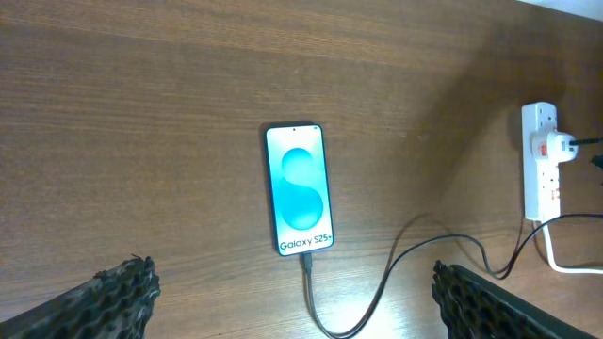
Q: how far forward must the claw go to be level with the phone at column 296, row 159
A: 0.277m
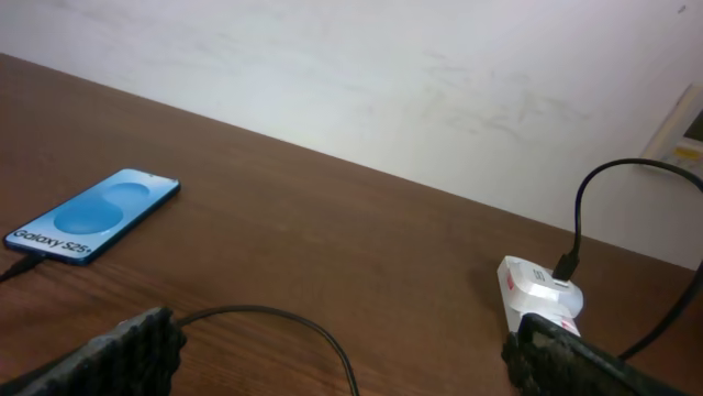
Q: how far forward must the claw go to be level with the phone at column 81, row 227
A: 0.216m
